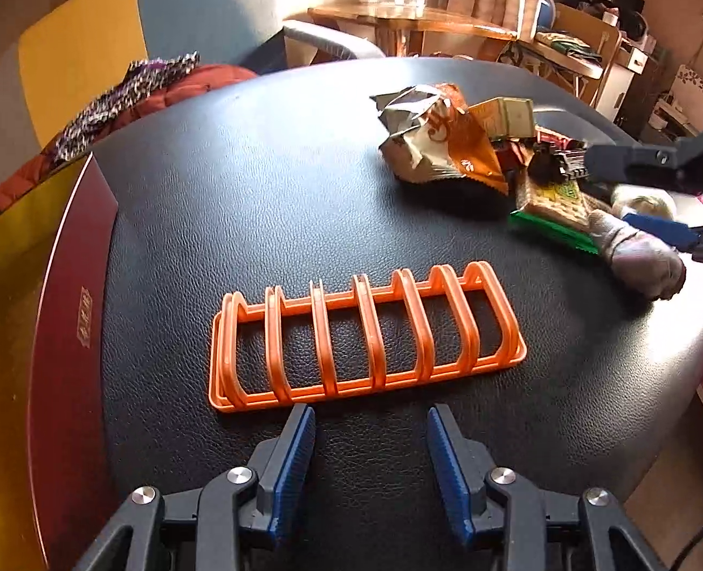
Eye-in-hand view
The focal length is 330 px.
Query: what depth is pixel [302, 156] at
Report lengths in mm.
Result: 241 mm.
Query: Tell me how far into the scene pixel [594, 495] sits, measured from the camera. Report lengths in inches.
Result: 2.2 in.
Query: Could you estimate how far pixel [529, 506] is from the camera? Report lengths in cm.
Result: 5.7 cm.
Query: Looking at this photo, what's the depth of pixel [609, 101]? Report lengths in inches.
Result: 51.3 in.
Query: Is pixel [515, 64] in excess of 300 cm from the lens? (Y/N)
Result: N.
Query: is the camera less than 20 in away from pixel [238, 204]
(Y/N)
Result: Y.
